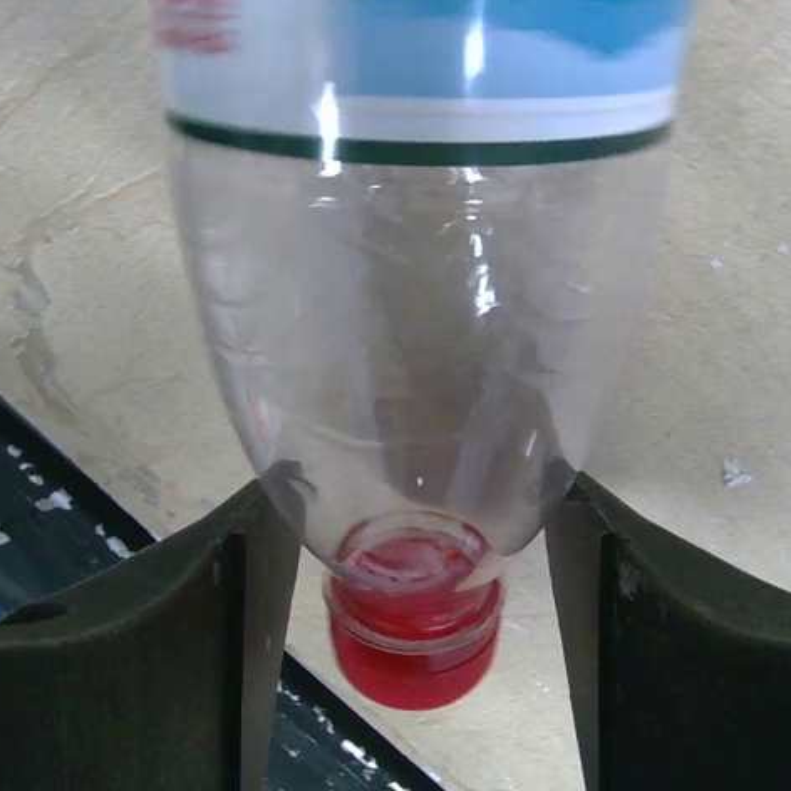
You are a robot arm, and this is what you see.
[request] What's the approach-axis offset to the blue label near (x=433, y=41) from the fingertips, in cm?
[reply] About 3.4 cm.
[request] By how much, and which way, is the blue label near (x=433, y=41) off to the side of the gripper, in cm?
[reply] From here, 0.2 cm to the right.
